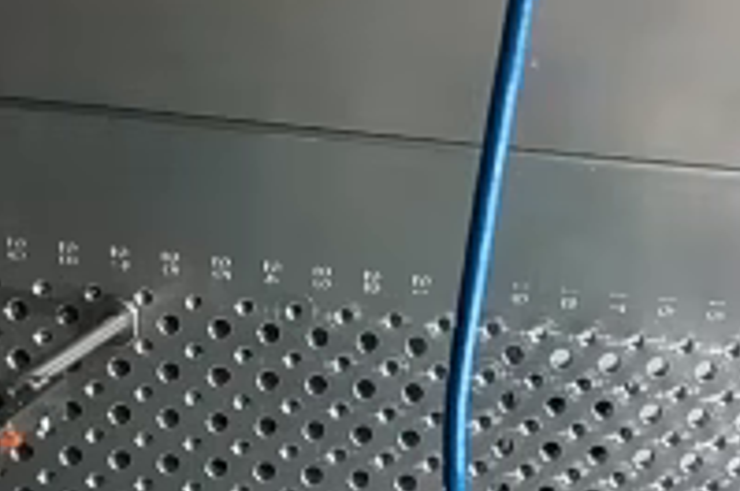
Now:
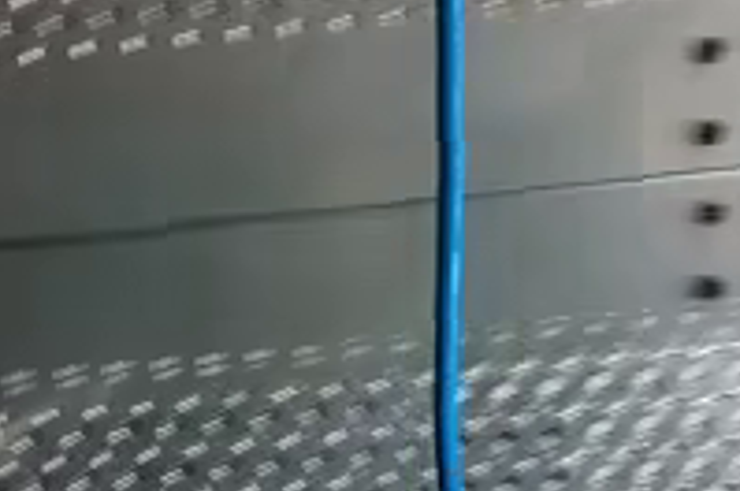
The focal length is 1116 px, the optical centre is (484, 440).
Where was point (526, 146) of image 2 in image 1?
[736, 124]
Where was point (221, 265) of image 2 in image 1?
[402, 184]
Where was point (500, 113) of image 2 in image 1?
[718, 85]
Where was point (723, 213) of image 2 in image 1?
out of view
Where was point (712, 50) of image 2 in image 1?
out of view
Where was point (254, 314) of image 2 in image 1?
[424, 239]
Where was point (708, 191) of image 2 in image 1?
out of view
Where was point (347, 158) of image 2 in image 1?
[555, 99]
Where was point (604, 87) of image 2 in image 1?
out of view
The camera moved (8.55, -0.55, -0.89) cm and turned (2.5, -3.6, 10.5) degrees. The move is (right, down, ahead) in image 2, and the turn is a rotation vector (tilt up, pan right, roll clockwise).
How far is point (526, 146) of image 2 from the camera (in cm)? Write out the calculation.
Match in image 1: (736, 124)
Lens distortion: small
Corrected for the turn = (736, 124) rotated by (-2.5, 3.6, -10.5) degrees = (749, 125)
Disparity in x = 749 - 526 = 223 px
Pixels from centre = 749 - 484 = 265 px
Depth = (focal length * move right - pixels from centre * move ahead) / disparity = (1116 * 8.55 - 265 * (-0.89)) / 223 = (9541.8 - (-235.85)) / 223 = 9777.65 / 223 = 43.8 cm
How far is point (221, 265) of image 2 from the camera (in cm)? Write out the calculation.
Match in image 1: (402, 184)
Lens distortion: small
Corrected for the turn = (402, 184) rotated by (-2.5, 3.6, -10.5) degrees = (432, 248)
Disparity in x = 432 - 221 = 211 px
Pixels from centre = 432 - 484 = -52 px
Depth = (focal length * move right - pixels from centre * move ahead) / disparity = (1116 * 8.55 - (-52) * (-0.89)) / 211 = (9541.8 - 46.28) / 211 = 9495.52 / 211 = 45.0 cm
